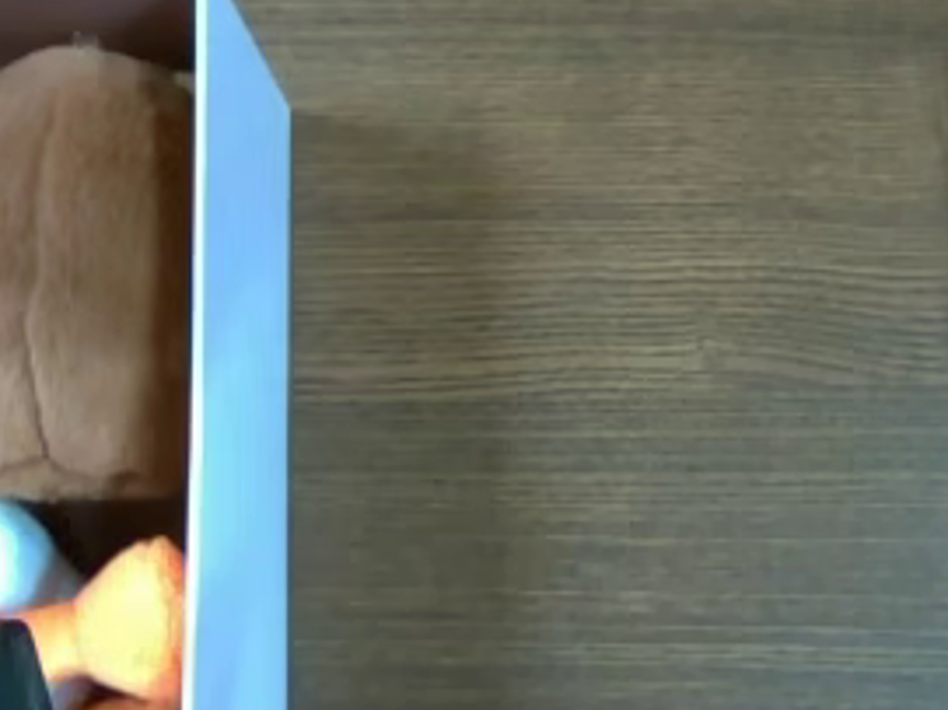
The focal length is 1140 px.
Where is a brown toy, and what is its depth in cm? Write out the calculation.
Position in the image: (43, 372)
Edges: (43, 499), (53, 51)
Size in pixels = √((53 - 43)² + (499 - 51)²) = 448 px
True size ≈ 9.9 cm
Depth = focal length · true size / size in pixels = 1140 · 9.9 / 448 = 25.2 cm
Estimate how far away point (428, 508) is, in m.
0.306
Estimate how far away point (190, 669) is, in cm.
20.4
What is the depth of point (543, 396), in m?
0.316
